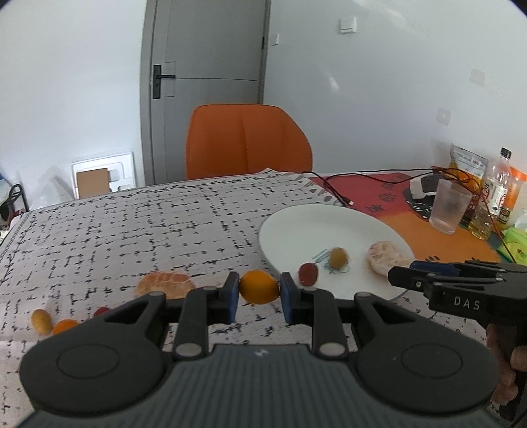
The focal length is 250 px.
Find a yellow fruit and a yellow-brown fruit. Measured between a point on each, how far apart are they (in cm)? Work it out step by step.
Yellow fruit: at (259, 287), depth ≈ 13.8 cm
Yellow-brown fruit: at (337, 257), depth ≈ 29.2 cm
Difference in the image plane ≈ 9.7 cm
Depth difference = 29.2 - 13.8 = 15.4 cm
Total distance = √(difference in the image plane² + depth difference²) = √(9.7² + 15.4²) = 18.2 cm
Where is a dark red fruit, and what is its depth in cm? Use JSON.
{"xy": [308, 272], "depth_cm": 26.2}
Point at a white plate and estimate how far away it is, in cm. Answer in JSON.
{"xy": [293, 235], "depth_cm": 34.1}
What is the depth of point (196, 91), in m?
1.47
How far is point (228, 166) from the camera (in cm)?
78.1
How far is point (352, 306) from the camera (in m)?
0.09
